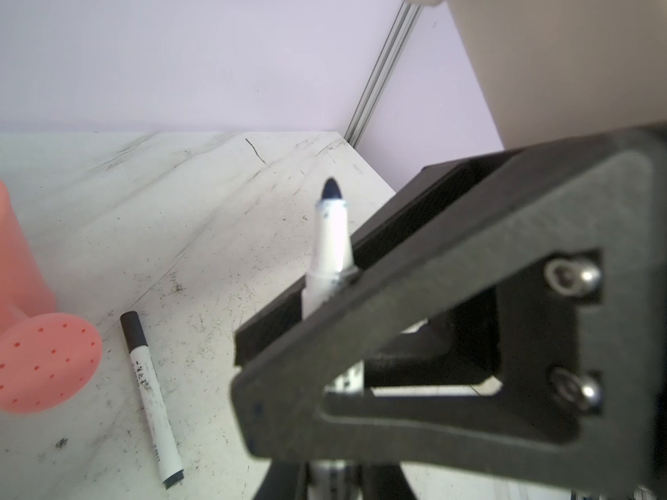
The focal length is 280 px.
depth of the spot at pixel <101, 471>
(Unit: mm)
201 mm

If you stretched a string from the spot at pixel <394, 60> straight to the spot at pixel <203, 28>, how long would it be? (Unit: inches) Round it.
16 in

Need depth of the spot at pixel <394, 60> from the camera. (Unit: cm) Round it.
63 cm

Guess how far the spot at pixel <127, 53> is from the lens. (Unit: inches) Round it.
14 in

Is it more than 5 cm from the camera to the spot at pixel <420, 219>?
yes

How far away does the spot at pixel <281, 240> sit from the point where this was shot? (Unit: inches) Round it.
16 in

